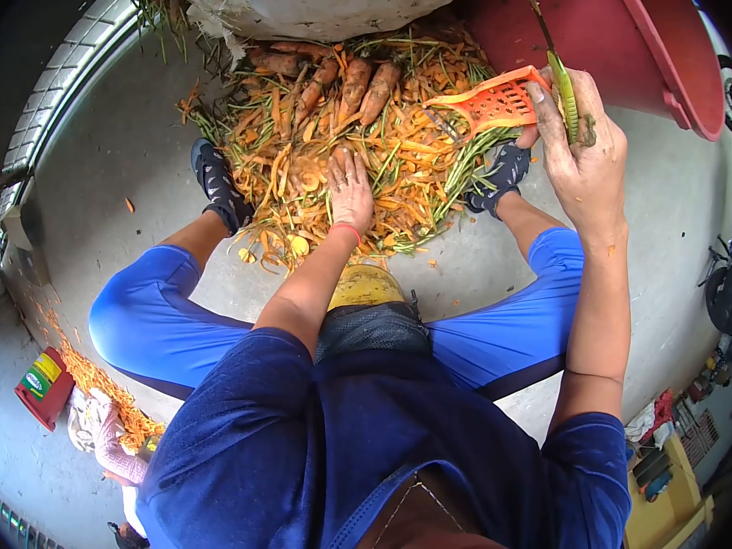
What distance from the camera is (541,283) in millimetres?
356

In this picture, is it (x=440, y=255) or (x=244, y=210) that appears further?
(x=440, y=255)

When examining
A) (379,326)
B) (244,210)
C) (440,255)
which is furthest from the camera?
(440,255)

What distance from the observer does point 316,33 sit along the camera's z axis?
357mm

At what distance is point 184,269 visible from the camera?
0.368 metres

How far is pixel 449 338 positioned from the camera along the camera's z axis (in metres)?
0.416

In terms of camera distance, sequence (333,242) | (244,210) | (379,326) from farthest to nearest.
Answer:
(244,210) → (333,242) → (379,326)

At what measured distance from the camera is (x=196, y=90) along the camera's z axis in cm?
51.2

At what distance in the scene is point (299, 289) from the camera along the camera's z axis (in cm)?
34.8

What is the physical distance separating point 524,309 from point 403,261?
45.4cm

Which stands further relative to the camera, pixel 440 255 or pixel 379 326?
pixel 440 255

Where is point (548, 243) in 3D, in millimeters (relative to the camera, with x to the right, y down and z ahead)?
(291, -49, 378)

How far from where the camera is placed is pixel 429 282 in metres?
0.824

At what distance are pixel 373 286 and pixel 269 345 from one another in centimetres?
45.6

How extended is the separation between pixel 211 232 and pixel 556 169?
539 mm

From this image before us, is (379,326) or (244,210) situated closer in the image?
(379,326)

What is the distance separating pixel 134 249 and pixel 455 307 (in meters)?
1.105

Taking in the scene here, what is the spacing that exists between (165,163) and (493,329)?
0.876 meters

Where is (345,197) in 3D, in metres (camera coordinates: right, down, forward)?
(-0.037, -0.141, 0.504)

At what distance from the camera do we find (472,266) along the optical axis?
0.805 metres

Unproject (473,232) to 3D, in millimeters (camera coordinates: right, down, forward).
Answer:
(305, -118, 748)

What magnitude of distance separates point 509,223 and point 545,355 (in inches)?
11.52

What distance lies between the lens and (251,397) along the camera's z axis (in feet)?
0.531
